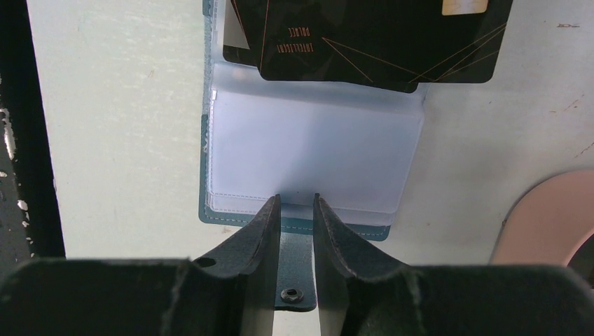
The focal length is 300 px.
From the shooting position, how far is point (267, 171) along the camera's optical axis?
145mm

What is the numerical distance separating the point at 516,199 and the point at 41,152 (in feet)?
0.832

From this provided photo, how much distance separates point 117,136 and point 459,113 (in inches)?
6.68

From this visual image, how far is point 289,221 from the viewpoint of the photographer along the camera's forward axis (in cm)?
15.7

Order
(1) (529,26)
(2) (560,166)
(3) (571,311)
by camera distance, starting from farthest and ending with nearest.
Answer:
(2) (560,166) > (1) (529,26) > (3) (571,311)

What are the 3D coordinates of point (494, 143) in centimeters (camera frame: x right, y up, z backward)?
(10.3, 1.3, -15.8)

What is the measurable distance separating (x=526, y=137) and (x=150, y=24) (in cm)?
19.2

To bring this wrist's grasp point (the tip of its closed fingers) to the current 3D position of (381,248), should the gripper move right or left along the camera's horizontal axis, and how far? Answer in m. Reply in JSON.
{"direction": "right", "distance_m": 0.050}

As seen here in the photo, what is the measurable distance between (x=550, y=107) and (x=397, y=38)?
9.8 cm

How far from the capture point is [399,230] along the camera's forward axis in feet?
0.572

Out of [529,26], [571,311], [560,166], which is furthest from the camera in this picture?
[560,166]

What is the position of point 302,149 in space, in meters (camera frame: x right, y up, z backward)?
(0.001, 0.009, -0.141)

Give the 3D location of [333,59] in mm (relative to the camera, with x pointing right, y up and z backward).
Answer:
(14, 45, -123)

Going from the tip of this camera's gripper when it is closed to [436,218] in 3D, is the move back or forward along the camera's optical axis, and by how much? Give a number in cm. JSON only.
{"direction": "forward", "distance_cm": 2.3}

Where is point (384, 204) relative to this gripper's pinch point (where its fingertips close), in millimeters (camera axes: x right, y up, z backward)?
(45, -2, -6)

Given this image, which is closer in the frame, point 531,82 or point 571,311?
point 571,311

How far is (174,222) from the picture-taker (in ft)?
0.537

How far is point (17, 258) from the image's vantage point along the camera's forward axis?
16.3 centimetres

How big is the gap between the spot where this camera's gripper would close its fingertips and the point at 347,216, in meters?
0.028

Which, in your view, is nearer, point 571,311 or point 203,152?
point 571,311

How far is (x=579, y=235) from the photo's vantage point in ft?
0.425

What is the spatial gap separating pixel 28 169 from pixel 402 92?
184 millimetres

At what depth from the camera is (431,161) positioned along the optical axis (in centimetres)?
16.0

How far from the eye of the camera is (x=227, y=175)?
145 mm

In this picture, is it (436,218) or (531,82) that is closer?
(531,82)

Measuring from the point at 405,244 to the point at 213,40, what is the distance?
0.150m

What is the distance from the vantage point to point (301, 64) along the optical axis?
0.124m
